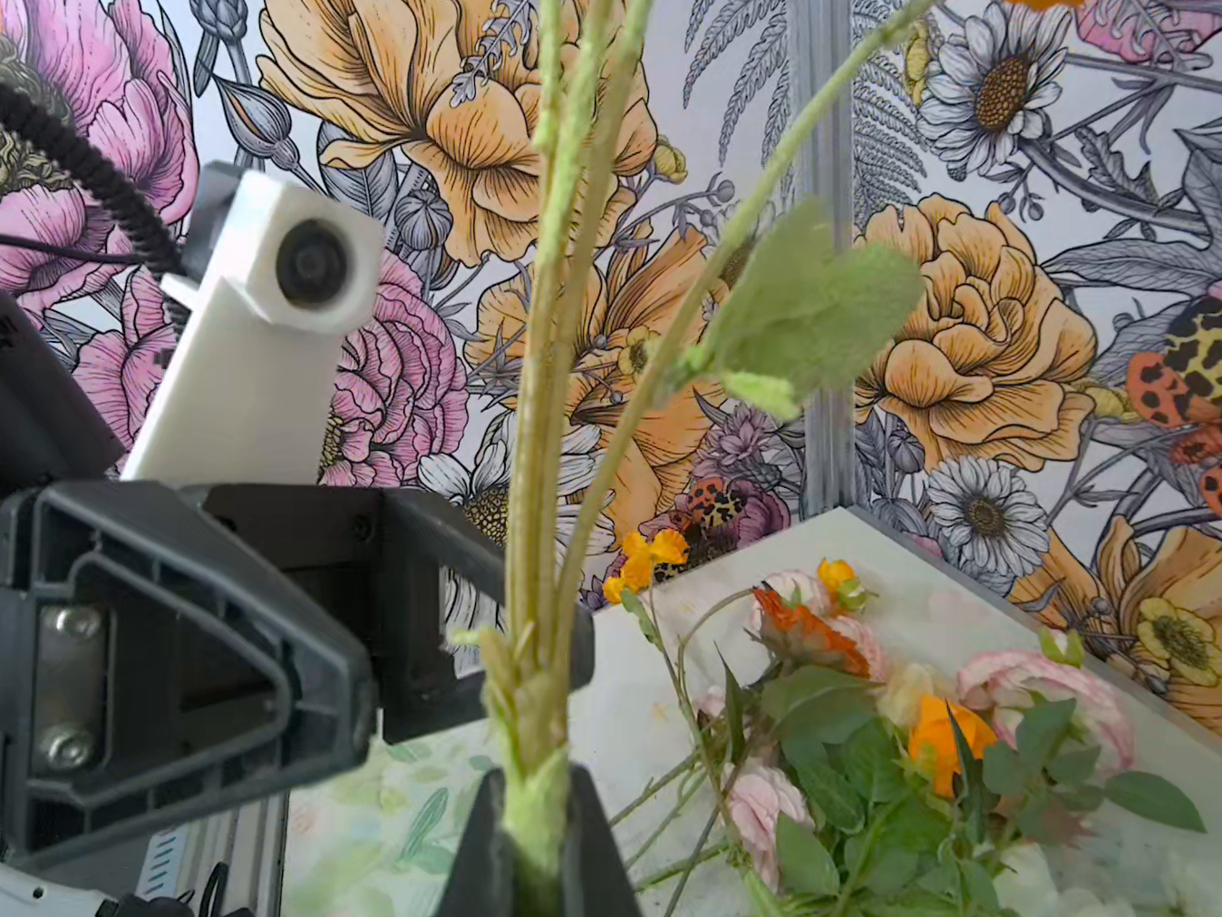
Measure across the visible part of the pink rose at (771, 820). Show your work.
True size ≈ 4.9 cm
Edge pixels: (742, 836), (805, 804)
Size in the image = √((805 − 742)² + (836 − 804)²) = 71 px
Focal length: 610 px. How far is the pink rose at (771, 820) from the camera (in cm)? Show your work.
Depth = focal length × true size / size in the image = 610 × 4.9 / 71 = 42.1 cm
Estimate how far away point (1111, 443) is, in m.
0.479
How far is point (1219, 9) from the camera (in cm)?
35.3
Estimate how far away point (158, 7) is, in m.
0.460
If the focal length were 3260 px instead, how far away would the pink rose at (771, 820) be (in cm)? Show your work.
Depth = focal length × true size / size in the image = 3260 × 4.9 / 71 = 225.0 cm
